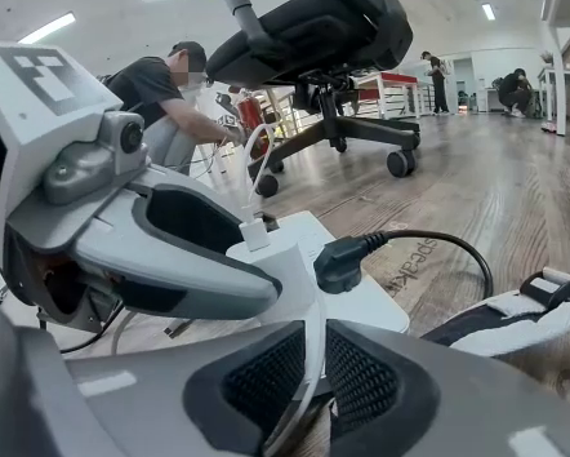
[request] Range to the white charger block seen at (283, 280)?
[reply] About 113mm.
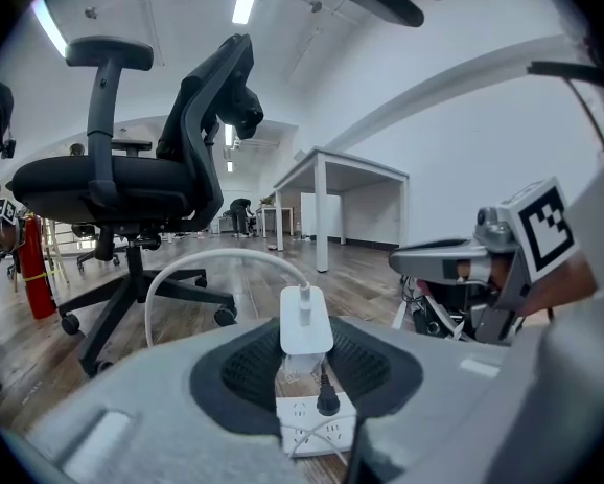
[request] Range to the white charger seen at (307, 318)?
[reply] About 91mm.
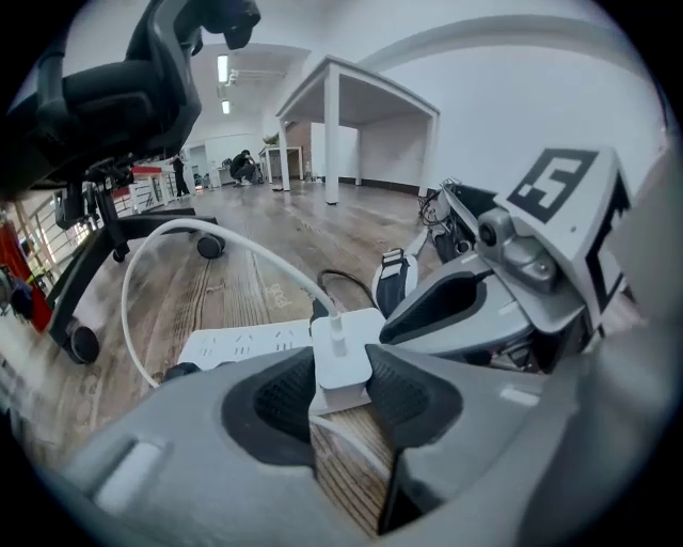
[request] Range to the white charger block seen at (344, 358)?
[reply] About 101mm.
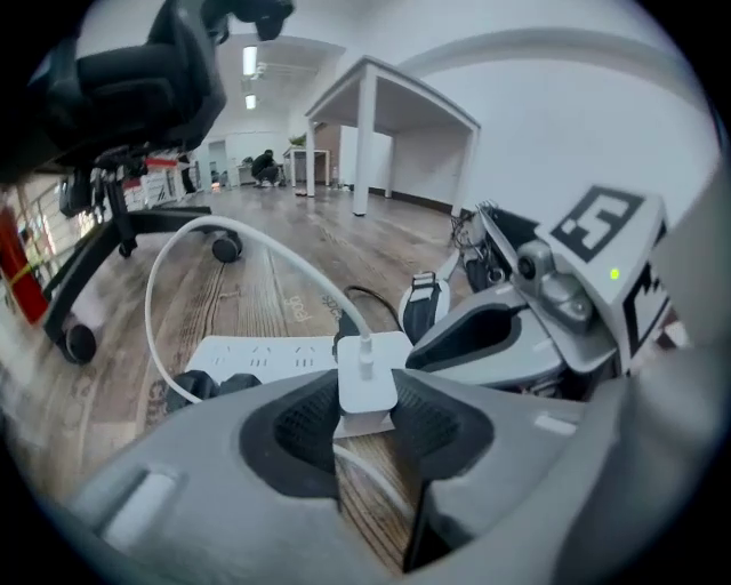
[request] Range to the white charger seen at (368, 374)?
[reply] About 104mm.
